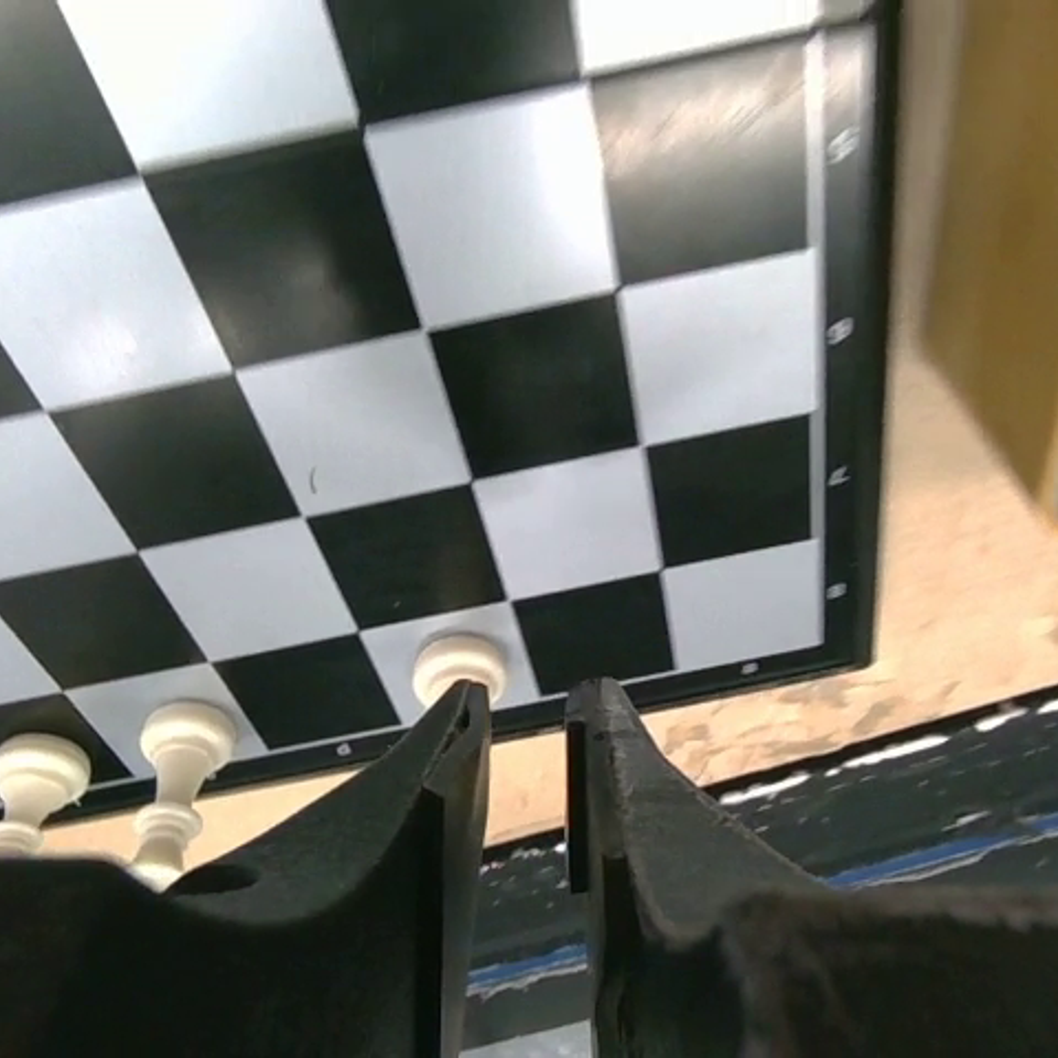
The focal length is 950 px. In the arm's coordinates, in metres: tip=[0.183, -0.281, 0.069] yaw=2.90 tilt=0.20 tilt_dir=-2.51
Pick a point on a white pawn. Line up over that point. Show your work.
White pawn: pixel (36, 765)
Spot straight below the gripper: (522, 529)
Gap right in the image: about -0.105 m
Gap up in the image: about -0.051 m
Image right, in the arm's axes = (cos(yaw), sin(yaw)) = (cos(2.90), sin(2.90)) = (-0.971, 0.239)
Image up, in the arm's axes = (-sin(yaw), cos(yaw)) = (-0.239, -0.971)
Move = gap right * image right + gap up * image up = -0.105 * (-0.971, 0.239) + (-0.051) * (-0.239, -0.971) = (0.114, 0.024) m
Target = tip + move = (0.183, -0.281) + (0.114, 0.024) = (0.297, -0.257) m
Distance to move = sqrt(0.114^2 + 0.024^2) = 0.116 m
Lined up before moving (within 0.02 m)? 0.116 >= 0.02, so no
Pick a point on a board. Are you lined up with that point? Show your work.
Board: pixel (243, 342)
Spot straight below the gripper: (522, 529)
Gap right in the image: about -0.043 m
Gap up in the image: about 0.043 m
Image right, in the arm's axes = (cos(yaw), sin(yaw)) = (cos(2.90), sin(2.90)) = (-0.971, 0.239)
Image up, in the arm's axes = (-sin(yaw), cos(yaw)) = (-0.239, -0.971)
Move = gap right * image right + gap up * image up = -0.043 * (-0.971, 0.239) + 0.043 * (-0.239, -0.971) = (0.031, -0.052) m
Target = tip + move = (0.183, -0.281) + (0.031, -0.052) = (0.214, -0.333) m
Distance to move = sqrt(0.031^2 + (-0.052)^2) = 0.061 m
Lined up (within 0.02 m)? 0.061 >= 0.02, so no
